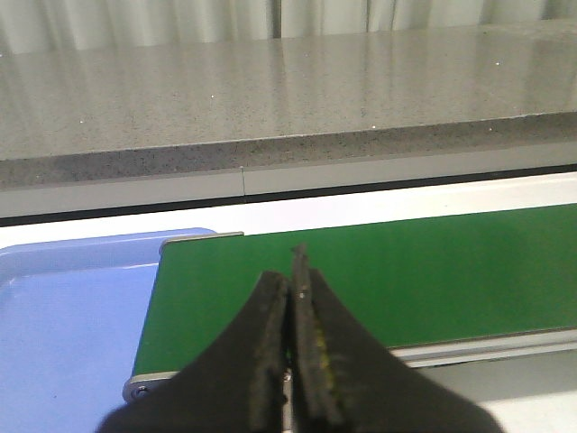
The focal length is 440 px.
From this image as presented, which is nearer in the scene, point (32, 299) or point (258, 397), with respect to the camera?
point (258, 397)

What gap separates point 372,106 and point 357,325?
57.5 cm

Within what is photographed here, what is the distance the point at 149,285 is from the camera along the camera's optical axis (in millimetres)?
466

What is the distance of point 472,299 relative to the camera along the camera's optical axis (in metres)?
0.34

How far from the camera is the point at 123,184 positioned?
57.5 cm

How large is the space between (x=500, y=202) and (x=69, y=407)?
521mm

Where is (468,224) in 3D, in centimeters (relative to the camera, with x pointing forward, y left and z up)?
(42.1, -17.0, -2.6)

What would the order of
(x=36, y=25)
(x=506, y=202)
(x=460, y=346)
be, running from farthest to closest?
(x=36, y=25) → (x=506, y=202) → (x=460, y=346)

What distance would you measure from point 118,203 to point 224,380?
565 mm

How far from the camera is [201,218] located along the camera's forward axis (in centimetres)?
57.7

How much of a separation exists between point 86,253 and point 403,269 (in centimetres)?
33.7

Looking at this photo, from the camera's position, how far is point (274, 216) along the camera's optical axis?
57.0 cm

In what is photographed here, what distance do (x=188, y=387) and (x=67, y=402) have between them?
0.36m

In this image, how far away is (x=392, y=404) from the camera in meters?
0.06

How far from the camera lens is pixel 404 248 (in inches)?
15.60

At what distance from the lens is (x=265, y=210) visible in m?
0.59

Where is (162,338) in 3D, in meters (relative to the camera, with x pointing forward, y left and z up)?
(0.322, 0.092, -0.103)

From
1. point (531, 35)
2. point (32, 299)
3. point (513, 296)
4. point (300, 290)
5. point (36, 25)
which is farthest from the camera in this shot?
point (36, 25)

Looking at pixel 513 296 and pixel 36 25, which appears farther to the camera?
pixel 36 25

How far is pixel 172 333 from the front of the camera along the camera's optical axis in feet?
1.07

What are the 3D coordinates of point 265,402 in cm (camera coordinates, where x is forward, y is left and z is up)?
(6.5, 0.3, -3.0)

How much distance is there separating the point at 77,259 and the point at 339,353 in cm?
47.8

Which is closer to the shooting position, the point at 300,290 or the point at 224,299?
the point at 300,290
